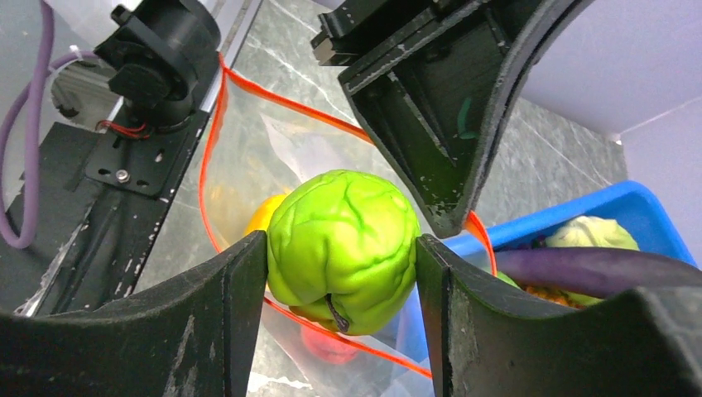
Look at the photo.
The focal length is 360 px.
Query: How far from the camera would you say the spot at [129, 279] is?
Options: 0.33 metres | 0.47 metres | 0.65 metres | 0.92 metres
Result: 0.33 metres
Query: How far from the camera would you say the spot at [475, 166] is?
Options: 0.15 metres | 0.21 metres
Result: 0.15 metres
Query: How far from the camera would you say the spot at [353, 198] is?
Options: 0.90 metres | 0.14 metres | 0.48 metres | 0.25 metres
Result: 0.14 metres
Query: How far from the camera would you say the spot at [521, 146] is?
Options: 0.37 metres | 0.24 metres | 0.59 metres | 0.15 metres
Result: 0.59 metres
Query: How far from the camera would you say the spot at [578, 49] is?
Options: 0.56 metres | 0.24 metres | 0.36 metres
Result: 0.56 metres
